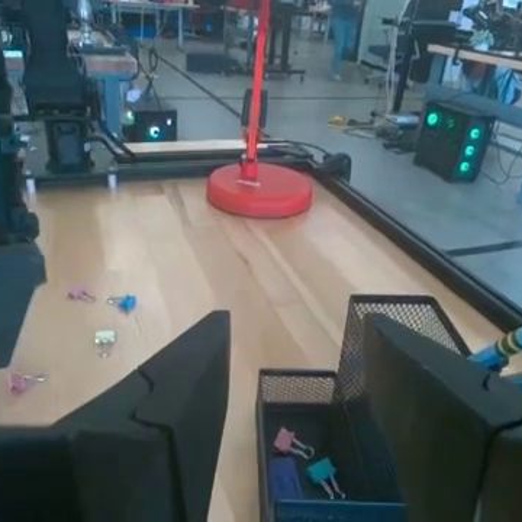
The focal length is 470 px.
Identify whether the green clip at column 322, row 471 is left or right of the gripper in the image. I'd say right.
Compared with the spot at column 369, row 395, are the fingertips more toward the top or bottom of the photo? The fingertips are closer to the top edge than the spot at column 369, row 395.
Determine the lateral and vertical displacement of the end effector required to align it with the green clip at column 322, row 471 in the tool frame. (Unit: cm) Move the gripper 2.8cm right and 16.4cm down.
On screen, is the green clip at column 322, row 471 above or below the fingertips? In the photo, the green clip at column 322, row 471 is below the fingertips.
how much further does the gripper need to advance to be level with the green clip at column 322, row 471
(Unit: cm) Estimated 12.4cm.
